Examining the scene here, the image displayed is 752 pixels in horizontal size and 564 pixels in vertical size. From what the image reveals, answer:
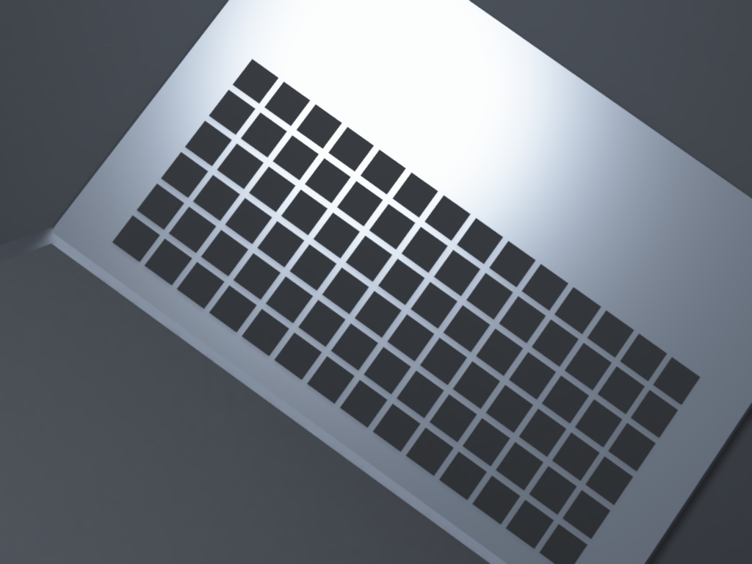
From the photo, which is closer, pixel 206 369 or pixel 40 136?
pixel 206 369

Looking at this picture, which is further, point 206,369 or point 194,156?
point 194,156

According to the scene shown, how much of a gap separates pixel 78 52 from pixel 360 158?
152 millimetres

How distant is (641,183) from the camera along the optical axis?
41.8 cm

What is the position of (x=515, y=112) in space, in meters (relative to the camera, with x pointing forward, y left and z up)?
(0.420, -0.068, 0.082)

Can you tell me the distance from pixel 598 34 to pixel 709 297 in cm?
14.3

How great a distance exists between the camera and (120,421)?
327mm

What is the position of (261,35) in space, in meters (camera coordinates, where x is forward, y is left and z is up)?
(0.421, 0.056, 0.120)

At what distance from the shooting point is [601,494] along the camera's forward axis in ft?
1.320

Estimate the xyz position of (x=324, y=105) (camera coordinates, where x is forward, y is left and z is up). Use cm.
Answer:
(41.9, 2.5, 8.6)

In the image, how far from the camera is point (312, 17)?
1.387 feet

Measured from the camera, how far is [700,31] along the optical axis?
0.439 metres

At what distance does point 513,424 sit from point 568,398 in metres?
0.029

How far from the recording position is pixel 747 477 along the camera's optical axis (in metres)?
0.418

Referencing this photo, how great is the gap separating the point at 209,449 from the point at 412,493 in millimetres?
106

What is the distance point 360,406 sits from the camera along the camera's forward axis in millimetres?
404

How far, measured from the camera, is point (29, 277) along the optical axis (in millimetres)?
369

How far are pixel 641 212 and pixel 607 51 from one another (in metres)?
0.086

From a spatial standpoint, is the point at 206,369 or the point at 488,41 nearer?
the point at 206,369

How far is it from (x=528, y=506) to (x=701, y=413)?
93 millimetres

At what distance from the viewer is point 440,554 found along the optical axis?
1.228 ft
